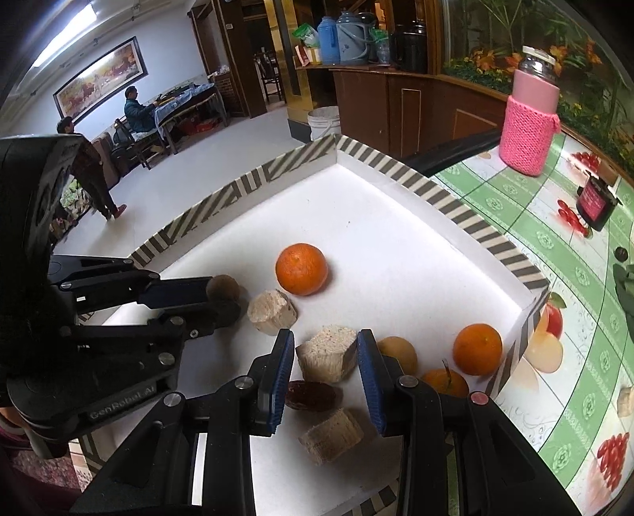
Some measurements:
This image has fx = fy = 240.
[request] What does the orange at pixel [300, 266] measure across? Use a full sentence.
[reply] The physical width of the orange at pixel [300, 266] comes out to 3.1 cm.
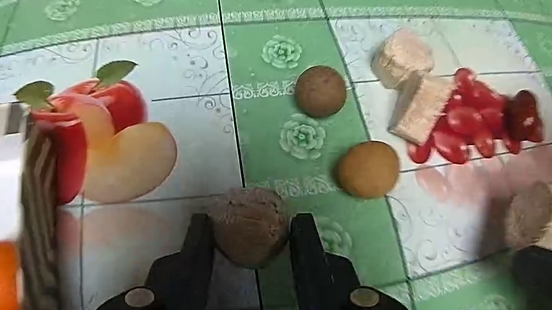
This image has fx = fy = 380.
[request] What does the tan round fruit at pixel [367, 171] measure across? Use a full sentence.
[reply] The physical width of the tan round fruit at pixel [367, 171] comes out to 2.5 cm.
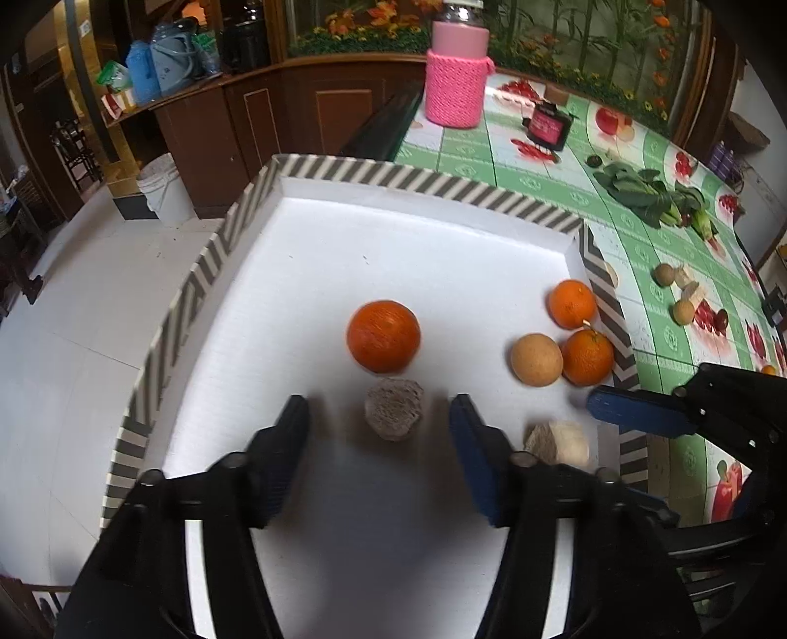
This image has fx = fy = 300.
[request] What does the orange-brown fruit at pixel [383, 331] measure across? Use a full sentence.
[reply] The physical width of the orange-brown fruit at pixel [383, 331] comes out to 3.1 cm.
